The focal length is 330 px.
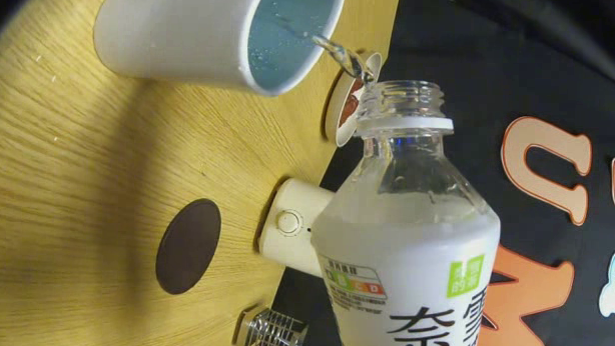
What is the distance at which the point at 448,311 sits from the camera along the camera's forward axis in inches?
2.90

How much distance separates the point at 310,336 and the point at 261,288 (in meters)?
0.191

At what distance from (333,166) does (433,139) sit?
63.2 cm

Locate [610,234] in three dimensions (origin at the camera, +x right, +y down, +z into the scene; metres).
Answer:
(0.805, 0.161, 0.593)

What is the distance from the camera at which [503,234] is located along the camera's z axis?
24.46 inches

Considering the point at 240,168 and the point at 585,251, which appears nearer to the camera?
the point at 240,168

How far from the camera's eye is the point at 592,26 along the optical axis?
0.620 m

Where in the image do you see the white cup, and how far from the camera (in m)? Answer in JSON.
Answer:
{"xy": [206, 20], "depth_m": 0.081}

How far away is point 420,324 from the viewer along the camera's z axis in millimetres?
75

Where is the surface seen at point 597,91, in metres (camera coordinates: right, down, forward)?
(0.894, -0.375, 0.742)

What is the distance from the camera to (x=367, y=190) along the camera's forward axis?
8.7 centimetres

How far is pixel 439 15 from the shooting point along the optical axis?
85.5 centimetres

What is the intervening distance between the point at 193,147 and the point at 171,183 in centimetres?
3.5

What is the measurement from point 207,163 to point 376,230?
8.84 inches

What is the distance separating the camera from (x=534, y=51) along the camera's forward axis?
794 mm

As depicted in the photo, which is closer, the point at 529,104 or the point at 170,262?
the point at 170,262

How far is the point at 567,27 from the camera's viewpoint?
682mm

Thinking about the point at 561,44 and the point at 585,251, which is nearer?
the point at 585,251
